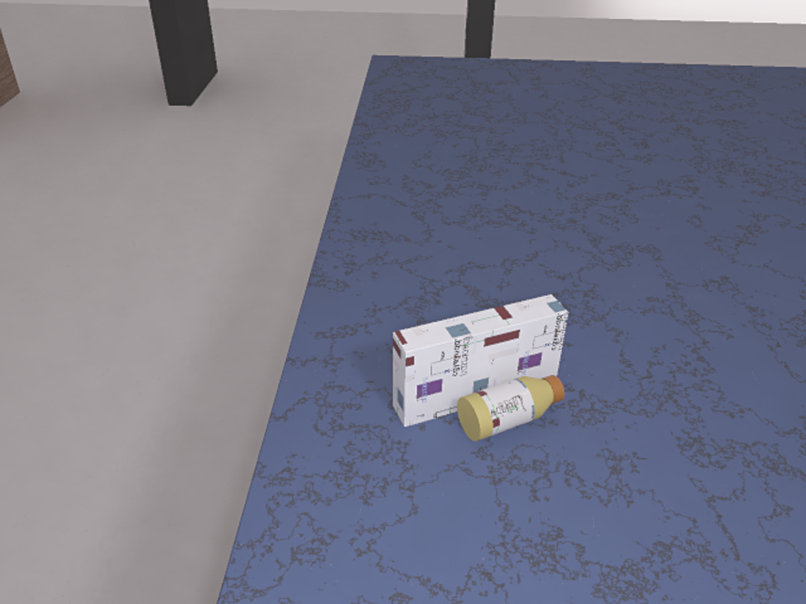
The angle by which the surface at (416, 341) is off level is 1°.
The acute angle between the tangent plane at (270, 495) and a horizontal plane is 0°.
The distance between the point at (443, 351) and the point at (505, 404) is 8.5 cm.
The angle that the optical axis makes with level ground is 36°.
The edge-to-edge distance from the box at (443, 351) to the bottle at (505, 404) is 0.5 cm.
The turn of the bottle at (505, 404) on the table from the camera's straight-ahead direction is 64°.
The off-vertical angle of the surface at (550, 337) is 0°.
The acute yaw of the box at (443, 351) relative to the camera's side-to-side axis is 22°.
